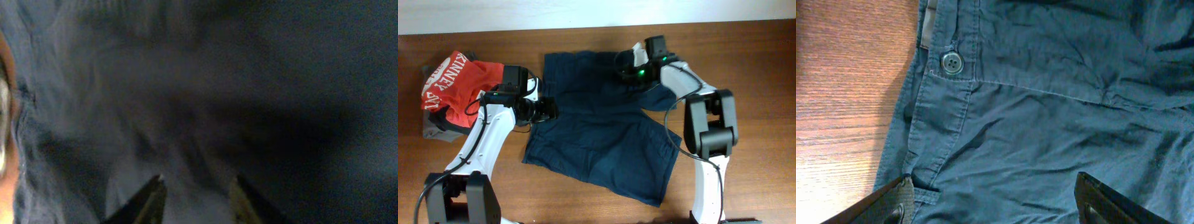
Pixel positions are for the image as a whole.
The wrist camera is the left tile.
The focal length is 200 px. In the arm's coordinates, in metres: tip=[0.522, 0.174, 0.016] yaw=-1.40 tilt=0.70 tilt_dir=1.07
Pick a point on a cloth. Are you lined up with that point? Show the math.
Cloth: pixel (186, 93)
Spot straight below the gripper: (219, 172)
Offset right in the picture: about -0.022 m
Offset up in the picture: about 0.045 m
Picture right, in the arm's axes = (cos(yaw), sin(yaw)) = (cos(-1.40), sin(-1.40)) = (0.170, -0.985)
Picture up, in the arm's axes = (-sin(yaw), cos(yaw)) = (0.985, 0.170)
Move = offset right * picture right + offset up * picture up = -0.022 * (0.170, -0.985) + 0.045 * (0.985, 0.170) = (0.041, 0.029) m
Target = tip + move = (0.522, 0.174) + (0.041, 0.029) = (0.563, 0.203) m
Length of the move = sqrt(0.041^2 + 0.029^2) = 0.050 m
Lined up (within 0.02 m)? 0.050 >= 0.02, so no
